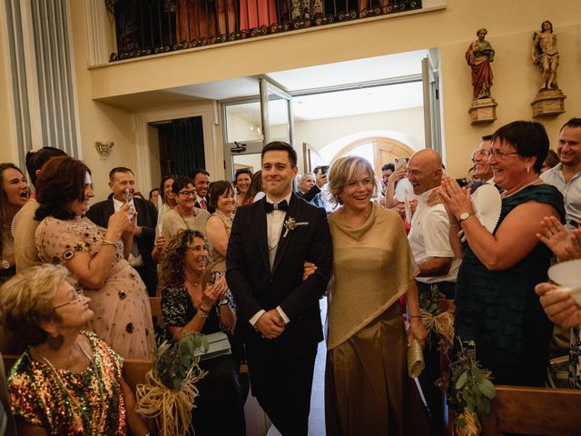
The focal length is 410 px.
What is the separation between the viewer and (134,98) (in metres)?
6.26

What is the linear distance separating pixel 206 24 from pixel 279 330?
17.7ft

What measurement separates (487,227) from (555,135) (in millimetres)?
3695

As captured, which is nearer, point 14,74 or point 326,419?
point 326,419

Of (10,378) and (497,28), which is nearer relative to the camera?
(10,378)

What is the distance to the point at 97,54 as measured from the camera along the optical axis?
19.9ft

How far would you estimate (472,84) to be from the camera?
4637mm

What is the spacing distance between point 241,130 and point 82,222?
5.11 m

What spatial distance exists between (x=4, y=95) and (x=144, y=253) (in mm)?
2922

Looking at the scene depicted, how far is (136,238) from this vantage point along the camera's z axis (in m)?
3.92

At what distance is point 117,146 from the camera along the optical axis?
6.67 m

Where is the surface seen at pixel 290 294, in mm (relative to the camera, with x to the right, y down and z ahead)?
(2, 354, 1884)

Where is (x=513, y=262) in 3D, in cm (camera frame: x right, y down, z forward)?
(82, 17, 151)

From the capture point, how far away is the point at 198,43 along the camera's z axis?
5.72 m

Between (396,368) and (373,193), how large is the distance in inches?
33.6

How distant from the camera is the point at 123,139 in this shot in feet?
22.4

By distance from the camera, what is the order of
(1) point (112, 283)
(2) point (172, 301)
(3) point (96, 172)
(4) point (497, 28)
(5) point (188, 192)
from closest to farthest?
(1) point (112, 283)
(2) point (172, 301)
(5) point (188, 192)
(4) point (497, 28)
(3) point (96, 172)

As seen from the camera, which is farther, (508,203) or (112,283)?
(112,283)

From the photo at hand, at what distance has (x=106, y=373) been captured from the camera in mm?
1611

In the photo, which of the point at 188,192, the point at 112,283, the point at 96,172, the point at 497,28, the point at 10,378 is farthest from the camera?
the point at 96,172

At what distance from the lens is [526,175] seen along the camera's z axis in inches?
62.9

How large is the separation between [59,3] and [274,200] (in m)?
5.65

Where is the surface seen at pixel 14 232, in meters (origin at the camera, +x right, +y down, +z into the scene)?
(-1.34, 0.07, 1.98)
